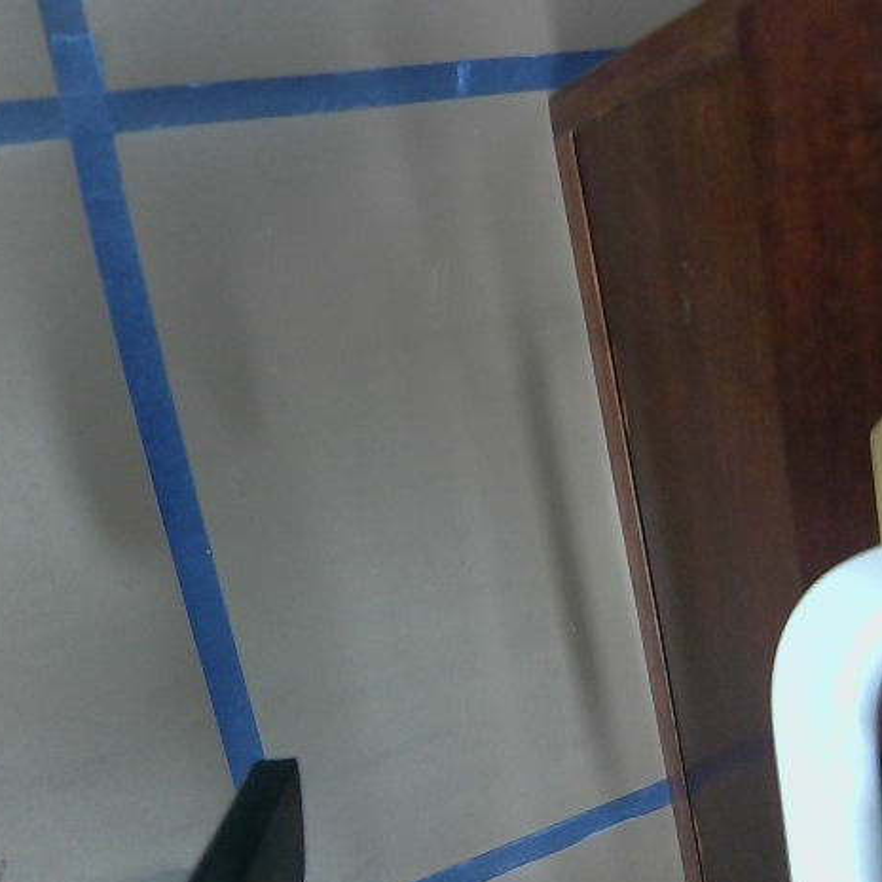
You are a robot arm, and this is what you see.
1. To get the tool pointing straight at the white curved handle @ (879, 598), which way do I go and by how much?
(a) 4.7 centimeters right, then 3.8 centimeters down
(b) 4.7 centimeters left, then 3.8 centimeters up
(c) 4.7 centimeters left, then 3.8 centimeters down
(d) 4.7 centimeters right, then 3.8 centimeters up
d
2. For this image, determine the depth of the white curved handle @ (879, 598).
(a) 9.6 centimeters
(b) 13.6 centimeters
b
